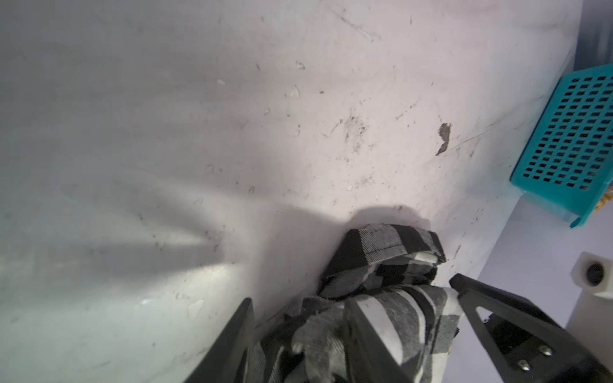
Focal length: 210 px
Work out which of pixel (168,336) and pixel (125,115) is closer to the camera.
Pixel (125,115)
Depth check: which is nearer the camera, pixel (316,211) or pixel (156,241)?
Pixel (156,241)
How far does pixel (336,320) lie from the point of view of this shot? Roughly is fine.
11cm
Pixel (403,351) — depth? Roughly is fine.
13cm
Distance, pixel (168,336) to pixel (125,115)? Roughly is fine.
9cm
